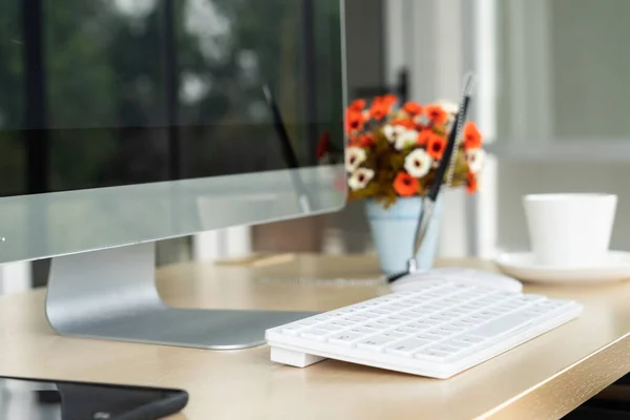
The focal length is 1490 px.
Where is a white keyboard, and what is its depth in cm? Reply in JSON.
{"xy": [423, 328], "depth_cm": 95.0}
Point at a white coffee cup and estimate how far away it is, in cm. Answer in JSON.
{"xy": [570, 228], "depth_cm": 123.4}
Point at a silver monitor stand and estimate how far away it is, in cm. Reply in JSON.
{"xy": [139, 306], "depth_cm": 108.0}
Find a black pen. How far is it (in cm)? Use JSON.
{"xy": [438, 180], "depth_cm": 129.7}
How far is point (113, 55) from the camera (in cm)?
99.3
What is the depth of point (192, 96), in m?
1.062
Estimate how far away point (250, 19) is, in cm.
112.7
